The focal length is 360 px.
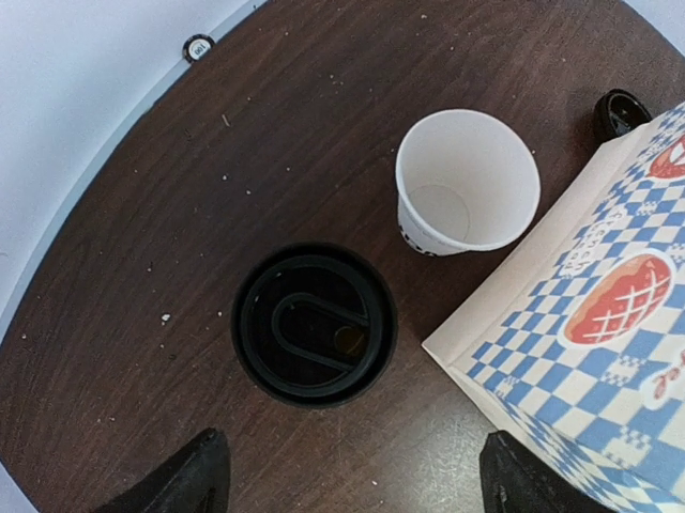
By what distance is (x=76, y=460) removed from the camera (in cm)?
27.7

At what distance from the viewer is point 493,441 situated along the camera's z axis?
90mm

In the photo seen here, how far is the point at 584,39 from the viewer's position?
0.33 metres

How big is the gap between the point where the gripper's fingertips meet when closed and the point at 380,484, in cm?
23.1

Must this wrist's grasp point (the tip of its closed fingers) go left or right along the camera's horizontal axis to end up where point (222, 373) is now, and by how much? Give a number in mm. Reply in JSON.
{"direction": "left", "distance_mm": 113}

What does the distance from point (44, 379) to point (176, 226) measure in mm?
244

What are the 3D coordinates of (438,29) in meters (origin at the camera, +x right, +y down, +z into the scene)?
(0.095, -0.262, 0.330)

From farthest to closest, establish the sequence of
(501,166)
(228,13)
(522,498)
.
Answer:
(228,13), (501,166), (522,498)

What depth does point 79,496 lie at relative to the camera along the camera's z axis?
0.27 metres

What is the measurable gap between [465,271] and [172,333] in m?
0.26

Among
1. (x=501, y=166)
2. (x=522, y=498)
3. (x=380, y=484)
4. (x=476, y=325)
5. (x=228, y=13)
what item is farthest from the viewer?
(x=228, y=13)

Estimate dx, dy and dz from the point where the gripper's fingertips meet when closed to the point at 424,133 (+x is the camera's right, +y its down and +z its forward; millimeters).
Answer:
(44, -136, 116)

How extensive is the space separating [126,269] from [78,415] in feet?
0.56

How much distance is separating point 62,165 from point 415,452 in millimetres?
461

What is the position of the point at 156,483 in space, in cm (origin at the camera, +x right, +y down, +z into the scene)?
(-4.3, 4.8, 6.2)

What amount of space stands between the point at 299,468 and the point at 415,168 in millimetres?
265

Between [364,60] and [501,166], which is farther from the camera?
[364,60]

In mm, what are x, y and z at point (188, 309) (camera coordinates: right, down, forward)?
(-144, 37, 296)

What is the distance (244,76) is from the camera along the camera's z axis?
12.77 inches

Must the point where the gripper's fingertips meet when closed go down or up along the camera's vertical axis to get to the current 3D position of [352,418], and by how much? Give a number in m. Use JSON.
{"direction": "down", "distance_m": 0.074}

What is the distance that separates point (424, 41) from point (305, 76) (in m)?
0.13

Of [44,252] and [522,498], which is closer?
[522,498]

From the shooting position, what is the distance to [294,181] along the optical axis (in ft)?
1.01

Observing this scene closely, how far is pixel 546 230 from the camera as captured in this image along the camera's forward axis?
0.908 feet

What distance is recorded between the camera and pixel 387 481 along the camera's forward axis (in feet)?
0.91

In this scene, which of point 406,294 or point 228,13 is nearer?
point 406,294

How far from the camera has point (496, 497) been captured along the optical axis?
8.2 centimetres
